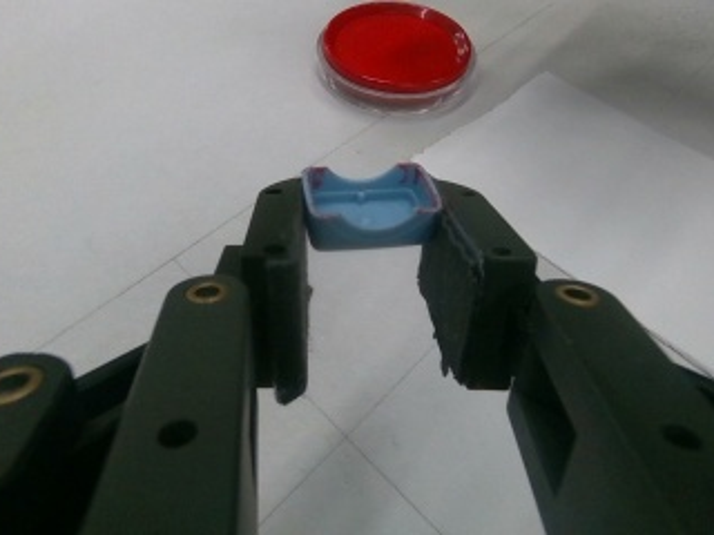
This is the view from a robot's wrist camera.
depth from camera for pixel (253, 45)
I need it in centimetres. -> 26.0 centimeters
The shallow blue plastic cap @ (371, 208) is how far from the camera (centimetres)? -> 8.5 centimeters
Could you estimate how far pixel (387, 150) is from the camera (centimetres)? -> 22.2 centimeters
What distance separates pixel (505, 281) from the camera (centimetres)? -> 6.7 centimeters
is pixel (429, 322) closer than 12 centimeters to the camera
(Y/N) -> N
